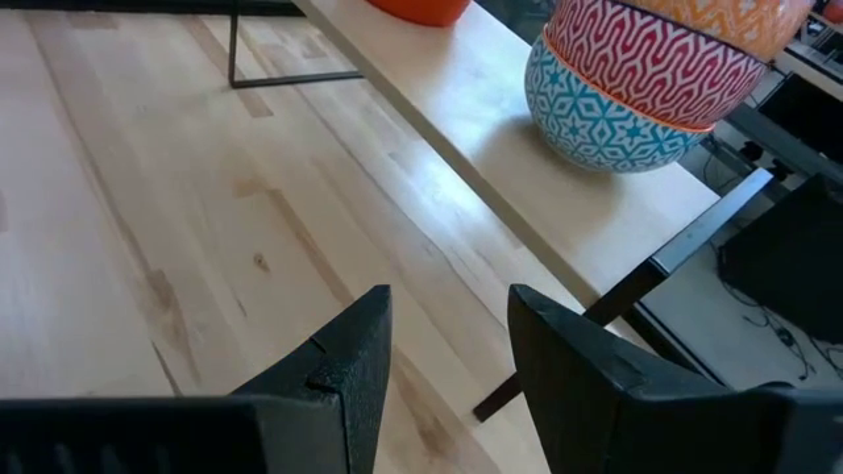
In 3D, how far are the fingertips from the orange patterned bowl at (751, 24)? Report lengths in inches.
Approx. 7.3 in.
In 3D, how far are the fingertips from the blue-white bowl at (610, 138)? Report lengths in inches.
Approx. 6.6 in.
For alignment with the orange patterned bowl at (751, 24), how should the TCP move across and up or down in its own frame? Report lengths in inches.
Right: 5.2 in, up: 3.0 in.
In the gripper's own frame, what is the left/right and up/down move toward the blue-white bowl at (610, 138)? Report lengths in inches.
Right: 3.6 in, up: 1.0 in.
